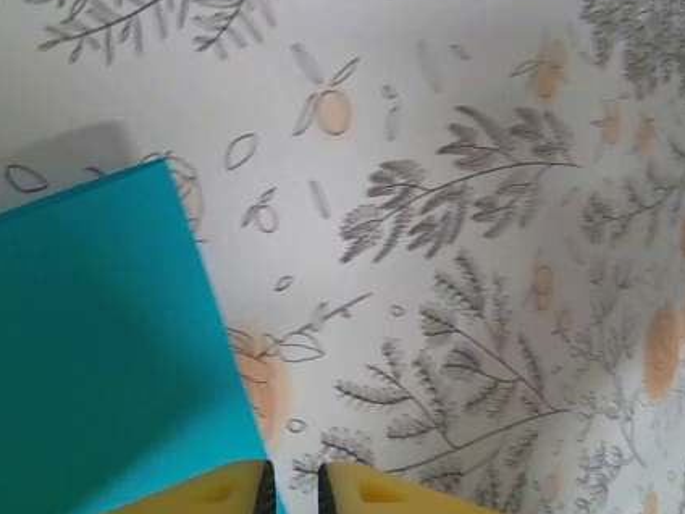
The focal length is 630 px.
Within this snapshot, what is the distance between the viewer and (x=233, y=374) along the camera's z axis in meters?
0.114

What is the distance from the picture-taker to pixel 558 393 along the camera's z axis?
21.0 cm

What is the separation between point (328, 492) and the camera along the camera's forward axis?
8.2 centimetres

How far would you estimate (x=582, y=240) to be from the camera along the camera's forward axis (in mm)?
216

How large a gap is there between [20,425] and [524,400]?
0.490 ft

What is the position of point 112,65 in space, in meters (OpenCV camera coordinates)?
(-0.037, -0.031, 0.097)

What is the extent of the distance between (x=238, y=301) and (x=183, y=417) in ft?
0.077

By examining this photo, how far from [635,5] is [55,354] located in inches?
9.14

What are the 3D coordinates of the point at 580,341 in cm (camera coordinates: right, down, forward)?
(8.0, 2.9, 22.0)

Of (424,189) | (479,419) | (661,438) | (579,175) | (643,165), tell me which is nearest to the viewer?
(424,189)

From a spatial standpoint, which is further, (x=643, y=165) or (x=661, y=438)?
(x=661, y=438)

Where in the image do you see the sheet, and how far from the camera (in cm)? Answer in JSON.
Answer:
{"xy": [4, 388], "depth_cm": 8.5}

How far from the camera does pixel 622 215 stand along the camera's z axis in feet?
0.781

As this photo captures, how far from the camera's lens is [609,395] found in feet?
0.785

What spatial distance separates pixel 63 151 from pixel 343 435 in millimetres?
85

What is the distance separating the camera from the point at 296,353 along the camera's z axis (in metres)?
0.129

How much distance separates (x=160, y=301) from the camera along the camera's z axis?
0.103 metres

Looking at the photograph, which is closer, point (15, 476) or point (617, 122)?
point (15, 476)
